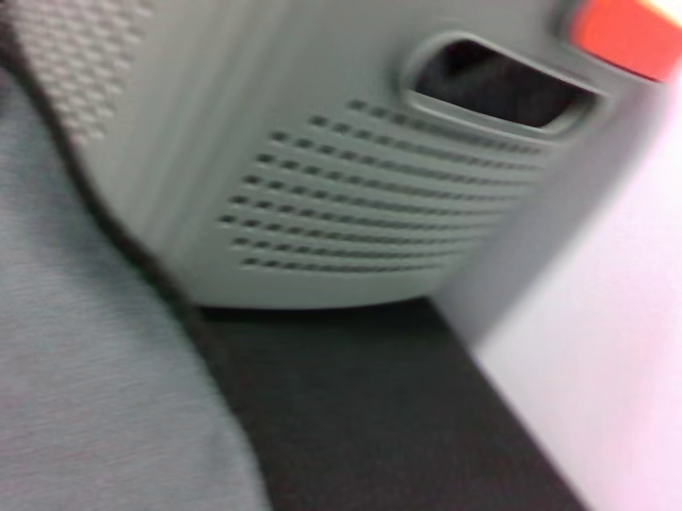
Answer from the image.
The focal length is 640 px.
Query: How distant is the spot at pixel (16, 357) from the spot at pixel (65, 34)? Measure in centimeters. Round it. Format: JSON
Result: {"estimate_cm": 12}
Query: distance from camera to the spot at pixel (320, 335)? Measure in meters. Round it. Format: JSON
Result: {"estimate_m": 0.31}
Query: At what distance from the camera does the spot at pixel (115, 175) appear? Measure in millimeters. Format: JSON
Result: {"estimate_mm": 237}
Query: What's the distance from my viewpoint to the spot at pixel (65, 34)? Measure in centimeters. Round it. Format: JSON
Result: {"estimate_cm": 25}
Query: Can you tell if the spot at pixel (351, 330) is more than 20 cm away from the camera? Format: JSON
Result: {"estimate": true}
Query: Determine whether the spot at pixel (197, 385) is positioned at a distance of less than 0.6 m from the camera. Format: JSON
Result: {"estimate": true}
